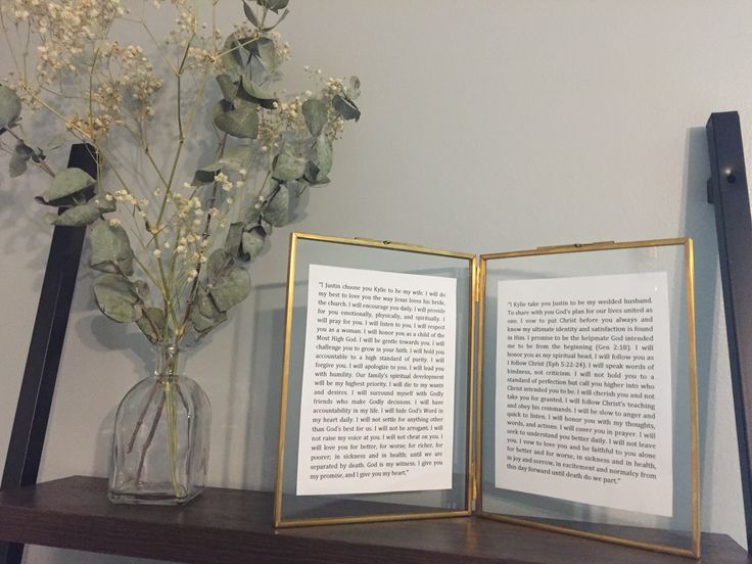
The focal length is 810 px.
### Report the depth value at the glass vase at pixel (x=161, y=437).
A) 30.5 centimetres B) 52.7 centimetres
B

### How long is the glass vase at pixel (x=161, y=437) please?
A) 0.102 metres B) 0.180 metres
A

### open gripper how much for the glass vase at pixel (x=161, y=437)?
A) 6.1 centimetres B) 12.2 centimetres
A

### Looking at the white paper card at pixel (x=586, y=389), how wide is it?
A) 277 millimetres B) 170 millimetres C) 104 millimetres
C

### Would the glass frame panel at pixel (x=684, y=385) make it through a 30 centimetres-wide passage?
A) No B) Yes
B

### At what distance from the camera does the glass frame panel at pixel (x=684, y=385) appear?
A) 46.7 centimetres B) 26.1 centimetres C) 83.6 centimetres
A

